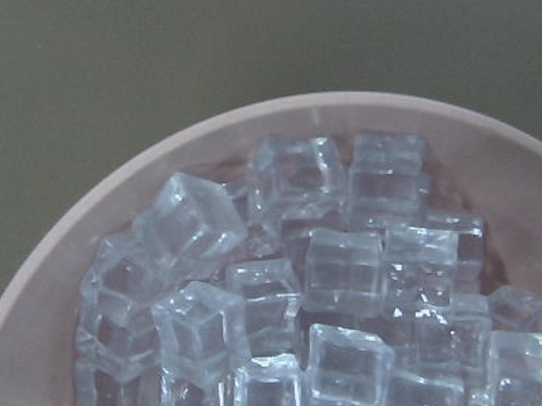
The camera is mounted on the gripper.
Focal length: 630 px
Q: need distance the surface at (x=416, y=171) to the surface at (x=224, y=323)
Use cm. Roughly is fine. Answer in a sentence.
A: A string stretched from the surface at (x=416, y=171) to the surface at (x=224, y=323) would measure 7 centimeters.
Q: Distance of the surface at (x=235, y=260) relative to the ice @ (x=351, y=372)? Use cm. Roughly is fine. Answer in a sentence.
A: The vector from the ice @ (x=351, y=372) to the surface at (x=235, y=260) has a length of 5 centimeters.
Q: Find the depth of the surface at (x=25, y=368). Use cm. Roughly is fine. Answer in a sentence.
A: Seen from the camera, the surface at (x=25, y=368) lies at a depth of 17 centimeters.
Q: What distance is the surface at (x=478, y=326) from the camera at? Use cm. Roughly is fine. Answer in a sentence.
A: From the lens, the surface at (x=478, y=326) is about 20 centimeters away.
Q: Tell me whether the surface at (x=224, y=323) is closer to the camera than the surface at (x=14, y=367). True or false?
A: False
Q: In this picture, how far from the camera is the ice @ (x=351, y=372)? Use cm. Roughly is fine. Answer in a sentence.
A: The distance between the camera and the ice @ (x=351, y=372) comes out to 19 centimeters.
Q: Calculate the distance from the surface at (x=478, y=326) to the surface at (x=14, y=367). Use cm. Roughly is fine. Answer in a sentence.
A: The straight-line distance between the surface at (x=478, y=326) and the surface at (x=14, y=367) is 14 centimeters.
Q: the depth at the surface at (x=385, y=247)? Use cm. Roughly is fine. Answer in a sentence.
A: The distance between the camera and the surface at (x=385, y=247) comes out to 20 centimeters.
